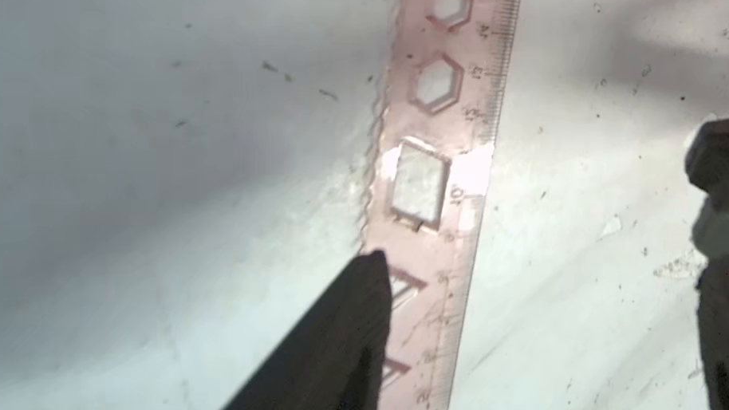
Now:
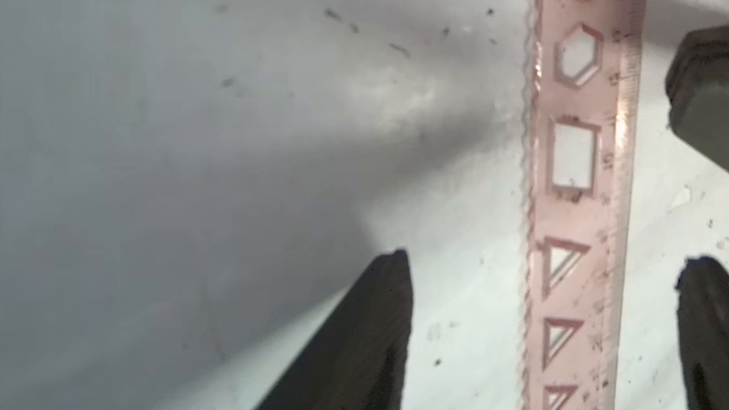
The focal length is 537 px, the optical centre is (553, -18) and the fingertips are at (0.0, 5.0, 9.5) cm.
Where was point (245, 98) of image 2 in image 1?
[195, 136]
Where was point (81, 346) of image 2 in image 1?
[58, 339]
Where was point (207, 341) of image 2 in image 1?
[162, 339]
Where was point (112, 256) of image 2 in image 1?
[85, 264]
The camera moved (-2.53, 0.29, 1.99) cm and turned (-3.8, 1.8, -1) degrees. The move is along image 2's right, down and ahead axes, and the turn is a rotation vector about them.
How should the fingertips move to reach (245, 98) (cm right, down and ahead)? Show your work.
Match in image 1: (195, 136)
Lens distortion: small
With the camera's turn undone = (195, 136) rotated by (3.8, -1.8, 1) degrees = (174, 95)
Shift in x = 174 − 245 = -71 px
Pixels from centre = 174 − 553 = -379 px
Depth = (focal length × move right − pixels from centre × move ahead) / shift = (537 × (-2.53) − (-379) × 1.99) / (-71) = (-1358.61 − (-754.21)) / (-71) = -604.4 / (-71) = 8.5 cm
Right of the camera = (x − centre x) × depth / focal length = (245 − 553) × 8.5 / 537 = -4.9 cm
Down from the camera = (y − centre y) × depth / focal length = (98 − (-18)) × 8.5 / 537 = 1.8 cm
From the fingertips = (right, down, depth) − fingertips = (-4.9, 1.8, 8.5) − (0.0, 5.0, 9.5) = (-4.9, -3.2, -1.0) cm
Between the fingers? no
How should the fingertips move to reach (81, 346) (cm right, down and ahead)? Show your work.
Match in image 1: (58, 339)
Lens distortion: small
With the camera's turn undone = (58, 339) rotated by (3.8, -1.8, 1) degrees = (41, 291)
Shift in y = 291 − 346 = -55 px
Pixels from centre = 291 − (-18) = 309 px
Depth = (focal length × move down − pixels from centre × move ahead) / shift = (537 × 0.29 − 309 × 1.99) / (-55) = (155.73 − 614.91) / (-55) = -459.18 / (-55) = 8.3 cm
Right of the camera ≈ -7.4 cm
Down from the camera ≈ 5.3 cm
From the fingertips = (right, down, depth) − fingertips = (-7.4, 5.3, 8.3) − (0.0, 5.0, 9.5) = (-7.4, 0.3, -1.2) cm
Between the fingers? no
